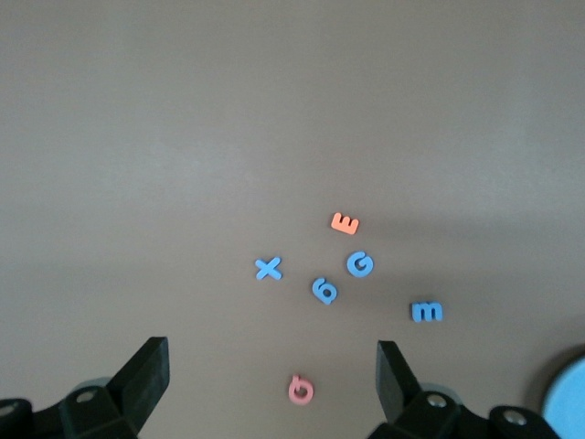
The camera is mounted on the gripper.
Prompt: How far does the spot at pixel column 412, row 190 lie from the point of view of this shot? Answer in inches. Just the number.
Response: 18.0

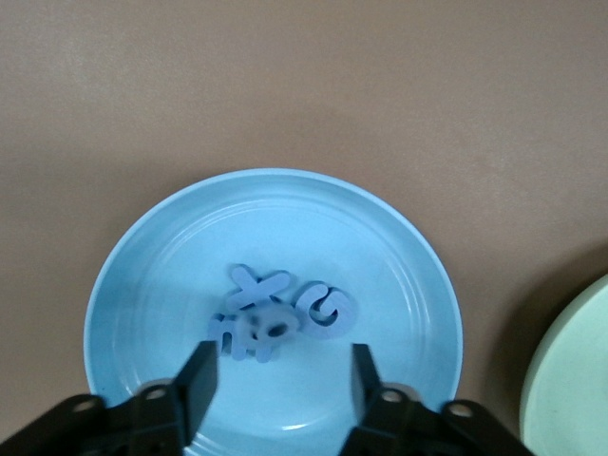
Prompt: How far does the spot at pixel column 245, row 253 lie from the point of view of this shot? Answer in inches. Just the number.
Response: 8.0

